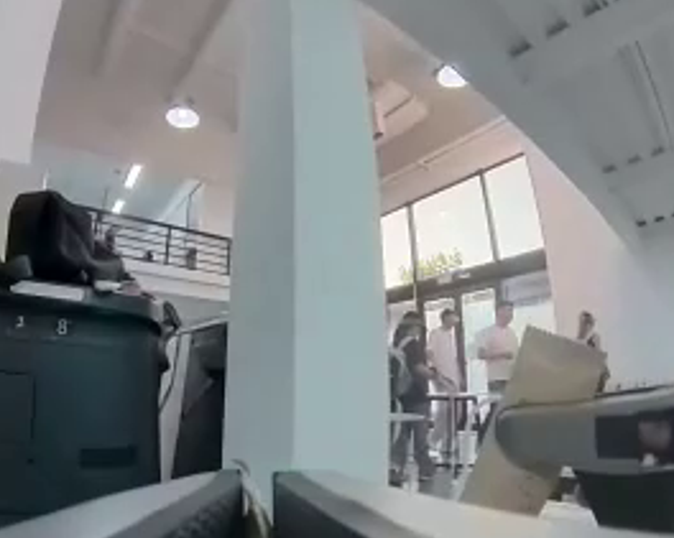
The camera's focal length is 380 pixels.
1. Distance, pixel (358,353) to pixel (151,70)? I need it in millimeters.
5821 millimeters
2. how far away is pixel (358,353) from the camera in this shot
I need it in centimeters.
63 centimeters
